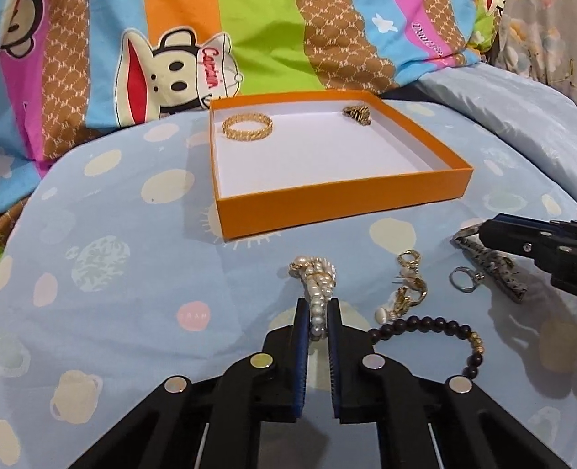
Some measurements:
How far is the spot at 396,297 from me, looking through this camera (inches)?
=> 6.0
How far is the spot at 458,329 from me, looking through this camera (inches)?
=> 5.1
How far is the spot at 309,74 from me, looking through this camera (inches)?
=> 17.9
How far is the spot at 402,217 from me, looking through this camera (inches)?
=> 7.9
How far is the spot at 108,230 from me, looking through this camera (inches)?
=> 7.6
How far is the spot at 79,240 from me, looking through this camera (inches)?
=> 7.3
